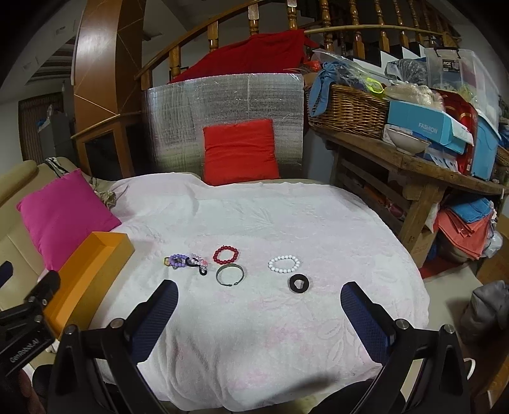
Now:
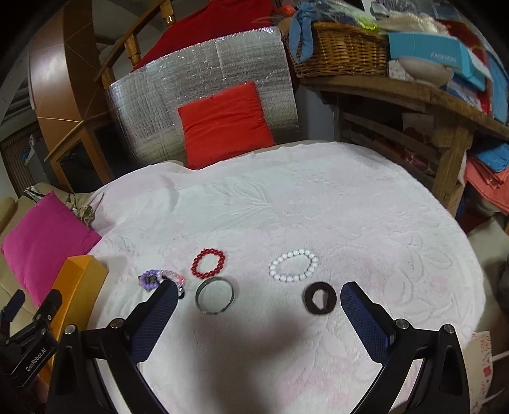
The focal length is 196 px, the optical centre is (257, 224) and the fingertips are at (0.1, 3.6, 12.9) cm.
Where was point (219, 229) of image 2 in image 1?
[236, 234]
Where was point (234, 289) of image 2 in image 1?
[244, 272]
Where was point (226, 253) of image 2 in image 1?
[239, 250]
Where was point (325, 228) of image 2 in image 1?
[308, 245]
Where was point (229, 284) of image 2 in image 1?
[240, 269]
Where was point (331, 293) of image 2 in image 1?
[306, 282]
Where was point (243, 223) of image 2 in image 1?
[253, 234]
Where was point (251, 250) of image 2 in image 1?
[257, 251]
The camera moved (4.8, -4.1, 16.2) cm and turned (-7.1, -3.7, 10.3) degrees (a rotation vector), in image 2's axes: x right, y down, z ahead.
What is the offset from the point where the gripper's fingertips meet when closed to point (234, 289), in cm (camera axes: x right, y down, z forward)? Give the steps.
In image 1: (244, 272)
Lens distortion: small
With the camera's turn undone = (244, 272) rotated by (7.1, 3.7, -10.3) degrees = (263, 247)
Shift in y = 247 − 289 = -42 px
Pixels from centre = 247 − 224 = 23 px
Depth = (focal length × move down − pixels from centre × move ahead) ÷ shift = (196 × (-4.1) − 23 × 16.2) ÷ (-42) = (-803.6 − 372.6) ÷ (-42) = -1176.2 ÷ (-42) = 28.0 cm
Right of the camera ≈ -3.5 cm
Down from the camera ≈ 9.7 cm
Offset = (right, down, depth) − fingertips = (-3.5, 9.7, 28.0) − (0.1, 3.6, 12.9) = (-3.6, 6.1, 15.1) cm
If I closed now, would that point be between the fingertips? no
